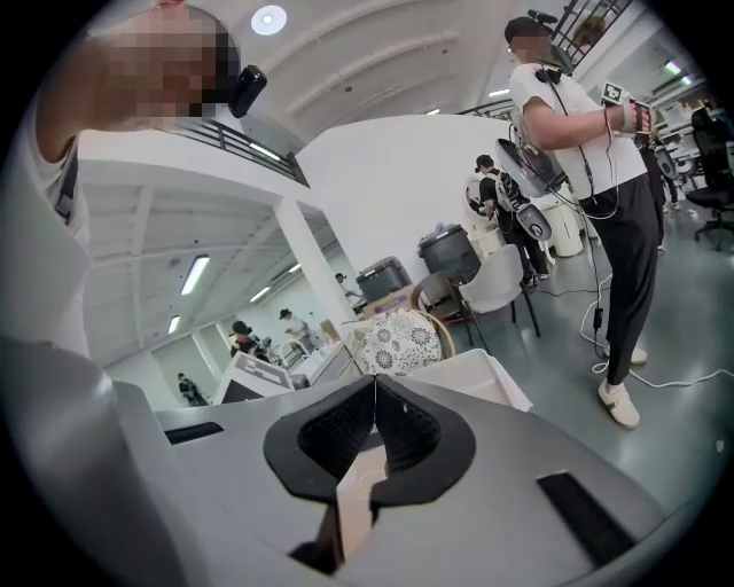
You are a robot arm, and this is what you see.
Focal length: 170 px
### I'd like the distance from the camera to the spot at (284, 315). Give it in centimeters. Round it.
344

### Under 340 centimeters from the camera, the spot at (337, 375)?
yes

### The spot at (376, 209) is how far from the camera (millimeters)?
2466

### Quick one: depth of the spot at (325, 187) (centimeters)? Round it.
257

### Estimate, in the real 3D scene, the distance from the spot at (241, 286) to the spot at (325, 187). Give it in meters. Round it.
3.56

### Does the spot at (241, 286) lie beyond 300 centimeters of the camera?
yes

